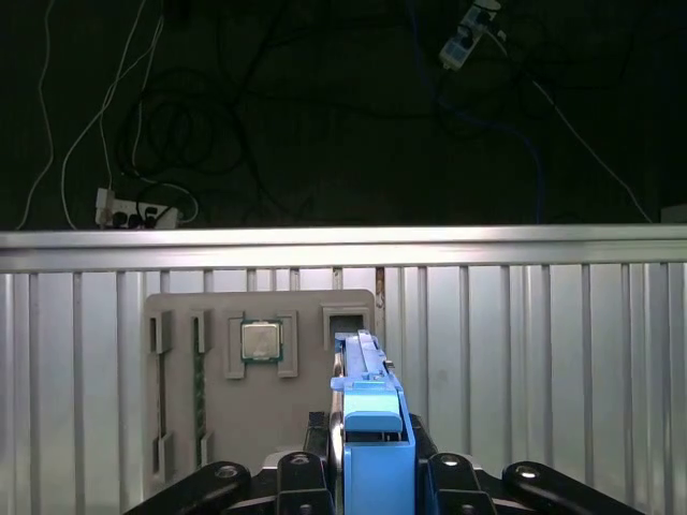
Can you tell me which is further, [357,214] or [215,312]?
[357,214]

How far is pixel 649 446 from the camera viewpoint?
1.333 ft

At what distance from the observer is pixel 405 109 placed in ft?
4.057

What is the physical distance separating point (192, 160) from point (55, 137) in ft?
1.327

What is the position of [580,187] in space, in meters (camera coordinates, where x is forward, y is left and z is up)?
(1.266, -0.711, 0.228)

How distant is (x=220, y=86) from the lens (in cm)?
121.8

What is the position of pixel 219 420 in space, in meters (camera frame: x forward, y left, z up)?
(0.383, 0.112, -0.142)

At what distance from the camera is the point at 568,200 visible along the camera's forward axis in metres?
1.264

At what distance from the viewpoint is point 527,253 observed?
403 millimetres

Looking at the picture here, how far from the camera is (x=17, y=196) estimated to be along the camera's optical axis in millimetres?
1206

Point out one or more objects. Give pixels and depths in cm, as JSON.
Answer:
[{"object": "ribbed metal worktop", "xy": [537, 376], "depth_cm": 40.3}, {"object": "memory stick", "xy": [199, 387], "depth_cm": 36.9}, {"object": "grey fixture tray", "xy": [269, 430], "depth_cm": 38.5}, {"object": "power strip", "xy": [134, 215], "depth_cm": 118.8}, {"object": "square processor chip", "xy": [259, 341], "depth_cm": 37.2}, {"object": "disk", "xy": [364, 359], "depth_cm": 18.2}]

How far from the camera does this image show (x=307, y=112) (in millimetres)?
1225

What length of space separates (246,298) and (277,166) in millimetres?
900

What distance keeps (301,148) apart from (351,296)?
36.19 inches

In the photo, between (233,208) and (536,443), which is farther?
(233,208)

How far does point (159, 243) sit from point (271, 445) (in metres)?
0.212

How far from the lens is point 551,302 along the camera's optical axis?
15.93 inches
